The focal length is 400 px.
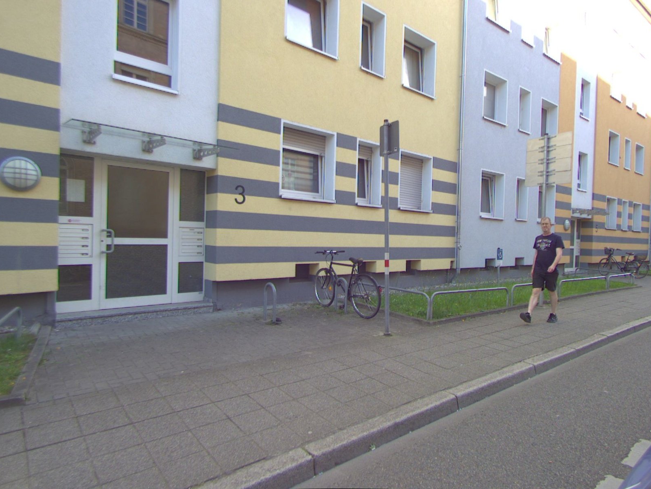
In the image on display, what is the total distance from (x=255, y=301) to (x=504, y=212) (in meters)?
8.56

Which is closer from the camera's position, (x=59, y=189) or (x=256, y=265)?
(x=59, y=189)

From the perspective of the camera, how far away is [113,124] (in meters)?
4.94

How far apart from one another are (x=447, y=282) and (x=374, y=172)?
146 inches

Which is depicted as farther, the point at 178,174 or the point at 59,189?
the point at 178,174

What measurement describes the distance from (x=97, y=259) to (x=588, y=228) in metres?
17.5

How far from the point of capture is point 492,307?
24.7 feet

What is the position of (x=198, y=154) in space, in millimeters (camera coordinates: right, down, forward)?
(-1971, -1343, 6372)

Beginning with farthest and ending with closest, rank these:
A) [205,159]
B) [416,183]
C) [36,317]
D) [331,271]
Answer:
1. [416,183]
2. [331,271]
3. [205,159]
4. [36,317]

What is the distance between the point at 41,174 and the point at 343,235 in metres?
5.06

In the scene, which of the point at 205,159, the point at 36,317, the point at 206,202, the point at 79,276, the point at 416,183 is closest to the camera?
the point at 36,317

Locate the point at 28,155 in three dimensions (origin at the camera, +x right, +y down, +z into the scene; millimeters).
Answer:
(-3589, -1044, 5052)

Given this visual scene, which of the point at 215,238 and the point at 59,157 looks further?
the point at 215,238

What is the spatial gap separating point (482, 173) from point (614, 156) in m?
10.8

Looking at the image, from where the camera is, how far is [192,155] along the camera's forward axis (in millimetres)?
6378

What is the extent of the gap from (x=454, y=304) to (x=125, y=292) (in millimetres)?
5467

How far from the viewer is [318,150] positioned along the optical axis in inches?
321

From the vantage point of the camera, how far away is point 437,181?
10.2m

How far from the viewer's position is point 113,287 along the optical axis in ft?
20.1

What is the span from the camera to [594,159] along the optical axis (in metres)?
15.9

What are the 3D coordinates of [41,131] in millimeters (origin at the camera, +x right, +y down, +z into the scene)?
(-3497, -1337, 5133)

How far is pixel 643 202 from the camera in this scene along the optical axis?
19504 millimetres

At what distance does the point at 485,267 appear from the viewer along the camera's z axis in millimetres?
12092
